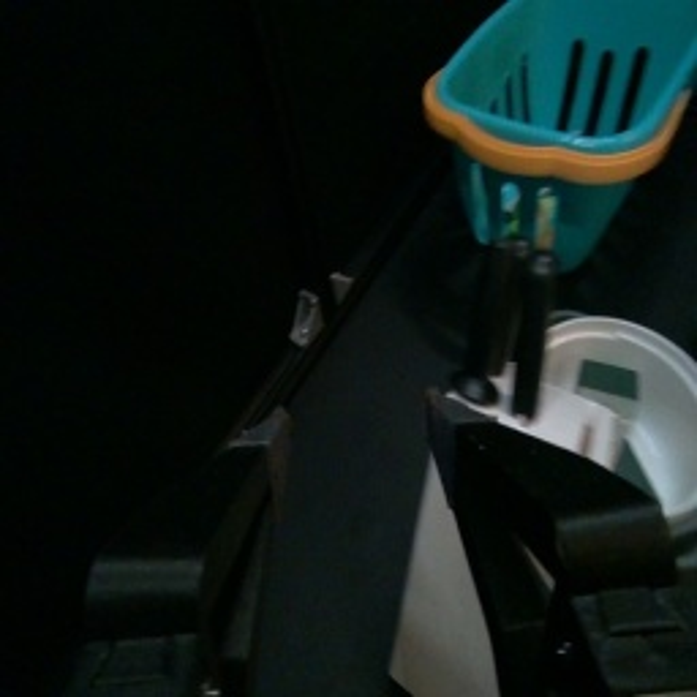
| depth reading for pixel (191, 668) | 68 millimetres |
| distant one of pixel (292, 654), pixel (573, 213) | pixel (573, 213) |
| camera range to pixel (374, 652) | 274 millimetres |
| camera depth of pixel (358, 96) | 402 millimetres |
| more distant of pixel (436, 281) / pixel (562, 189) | pixel (436, 281) |
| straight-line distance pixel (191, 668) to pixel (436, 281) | 413 millimetres |
